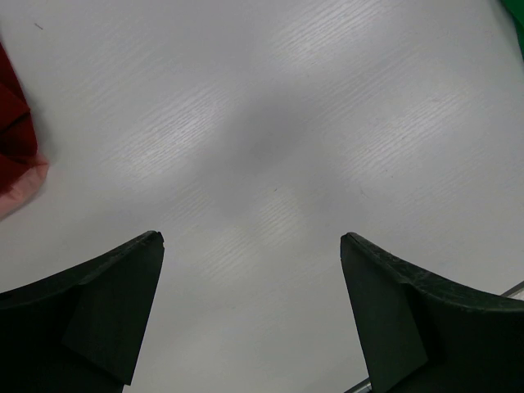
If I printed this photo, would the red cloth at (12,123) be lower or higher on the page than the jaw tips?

Higher.

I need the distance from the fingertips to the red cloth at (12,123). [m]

0.22 m.

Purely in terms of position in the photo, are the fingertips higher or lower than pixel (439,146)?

Lower.

